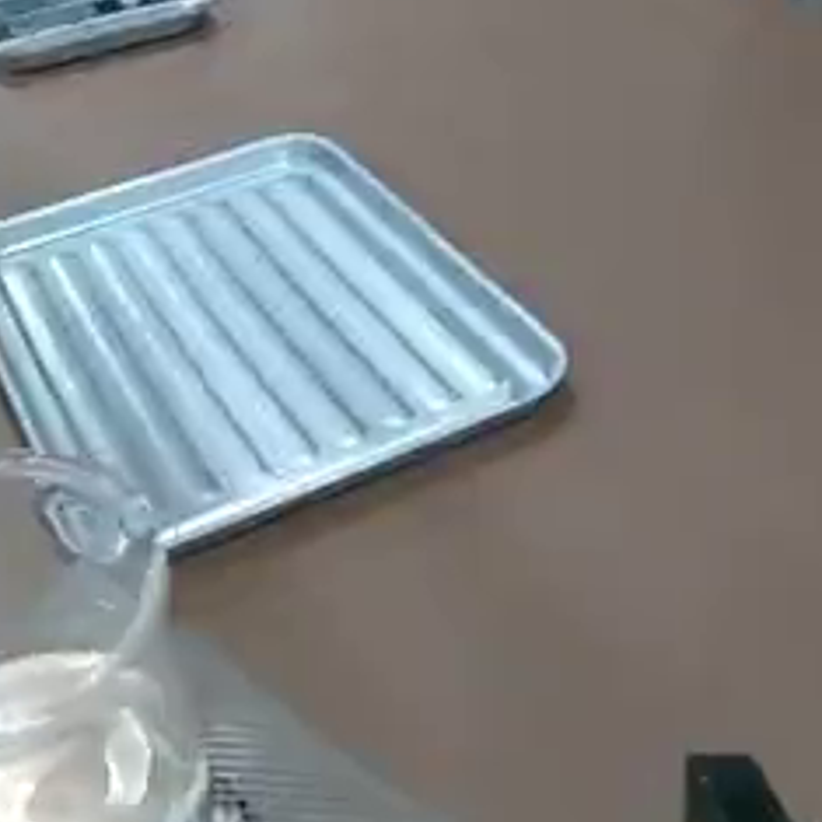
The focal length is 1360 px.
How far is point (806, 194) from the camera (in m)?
0.63
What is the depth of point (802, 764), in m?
0.38
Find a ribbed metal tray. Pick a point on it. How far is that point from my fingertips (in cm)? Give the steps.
Where the fingertips would meet: pixel (301, 767), depth ~ 15.6 cm
Ribbed metal tray: pixel (243, 330), depth ~ 57.4 cm
Forward = object depth - fingertip depth = 57.4 - 15.6 = 41.8 cm
Right of the fingertips ~ -4.7 cm
Down from the fingertips ~ -3.9 cm
Distance = sqrt(forward**2 + right**2 + down**2) = sqrt(41.8**2 + (-4.7)**2 + (-3.9)**2) = 42.2 cm
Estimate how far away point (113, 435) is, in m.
0.52
